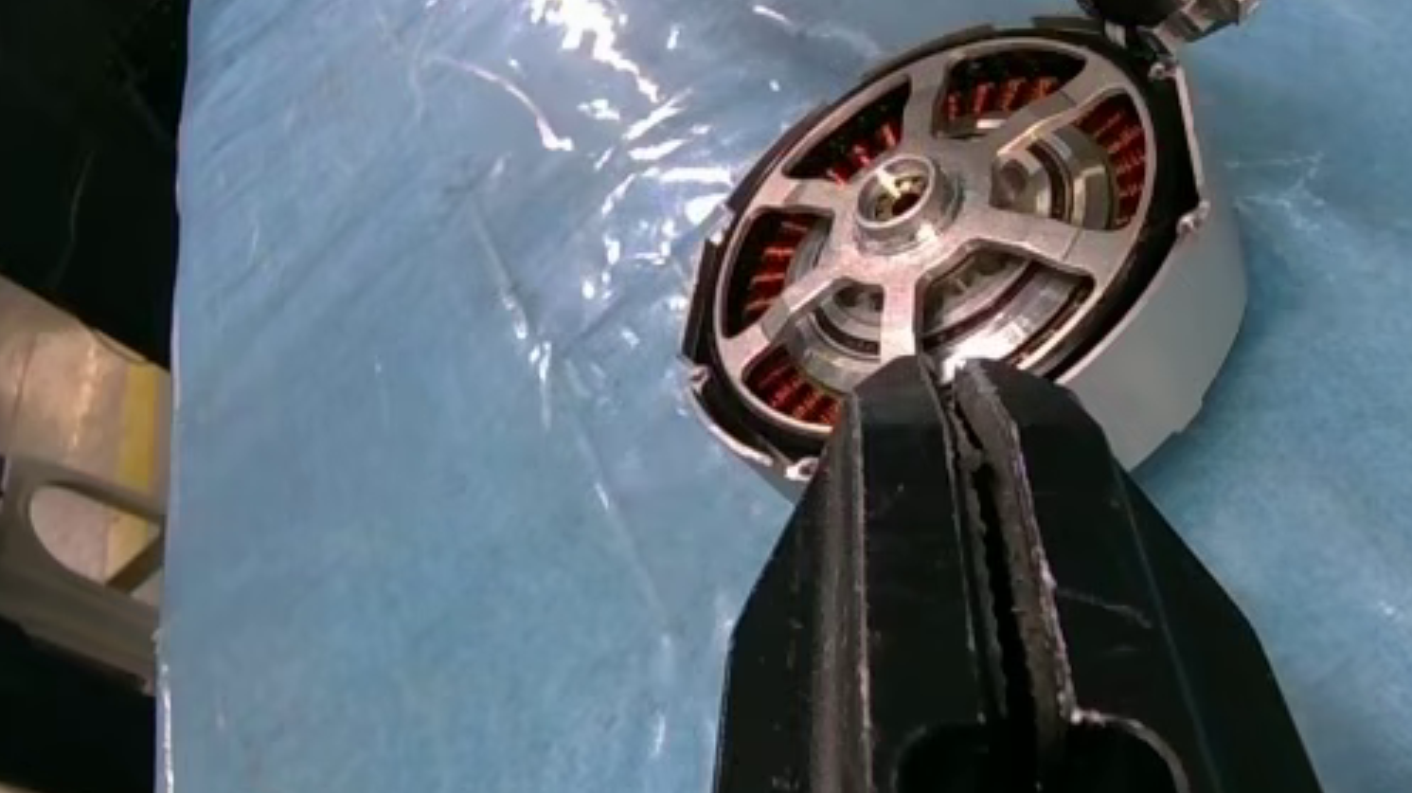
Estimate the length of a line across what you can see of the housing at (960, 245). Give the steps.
True span ≈ 8.5 cm
Edges: (703, 252), (1240, 239)
Span in pixels = √((1240 − 703)² + (252 − 239)²) = 537 px
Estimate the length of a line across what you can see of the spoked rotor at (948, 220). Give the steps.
True span ≈ 7.0 cm
Edges: (722, 291), (1146, 159)
Span in pixels = √((1146 − 722)² + (291 − 159)²) = 444 px
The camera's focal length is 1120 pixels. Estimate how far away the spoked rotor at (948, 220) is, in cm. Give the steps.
Depth = focal length × true span / span in pixels = 1120 × 7.0 / 444 = 17.7 cm
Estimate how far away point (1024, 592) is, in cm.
6.7
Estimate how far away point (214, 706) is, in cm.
24.5
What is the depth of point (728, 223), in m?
0.192
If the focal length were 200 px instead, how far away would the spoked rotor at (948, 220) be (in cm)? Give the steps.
Depth = focal length × true span / span in pixels = 200 × 7.0 / 444 = 3.2 cm
